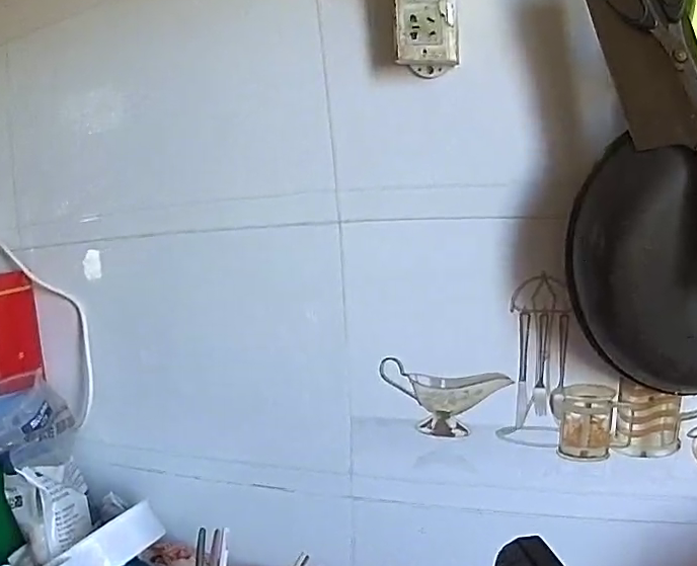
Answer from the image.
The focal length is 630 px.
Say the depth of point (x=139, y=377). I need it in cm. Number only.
70.4

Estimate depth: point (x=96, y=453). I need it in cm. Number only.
74.2

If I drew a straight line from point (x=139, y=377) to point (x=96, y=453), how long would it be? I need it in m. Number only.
0.139

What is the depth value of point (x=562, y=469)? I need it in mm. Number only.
569

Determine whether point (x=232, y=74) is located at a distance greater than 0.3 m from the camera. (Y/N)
Y.

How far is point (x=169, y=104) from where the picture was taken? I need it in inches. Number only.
25.3

